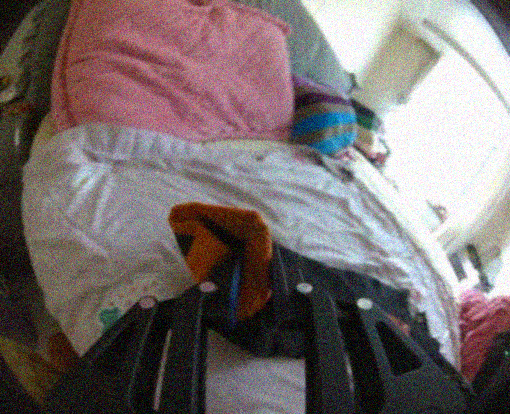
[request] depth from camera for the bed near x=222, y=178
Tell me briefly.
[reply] 28.6 centimetres, roughly.
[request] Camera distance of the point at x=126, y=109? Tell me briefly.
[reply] Maybe 19.7 centimetres.
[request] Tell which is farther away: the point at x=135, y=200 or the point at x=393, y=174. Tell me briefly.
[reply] The point at x=393, y=174 is further.
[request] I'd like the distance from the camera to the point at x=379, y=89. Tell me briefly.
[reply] The point at x=379, y=89 sits about 202.1 centimetres away.
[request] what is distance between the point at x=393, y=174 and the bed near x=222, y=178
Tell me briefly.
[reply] Estimated: 287.7 centimetres.
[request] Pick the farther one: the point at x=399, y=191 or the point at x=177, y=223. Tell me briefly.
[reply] The point at x=399, y=191.
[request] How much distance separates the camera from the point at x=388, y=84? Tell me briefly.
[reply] Estimated at 191.6 centimetres.
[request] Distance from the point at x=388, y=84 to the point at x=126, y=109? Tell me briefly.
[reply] My estimate is 310.4 centimetres.
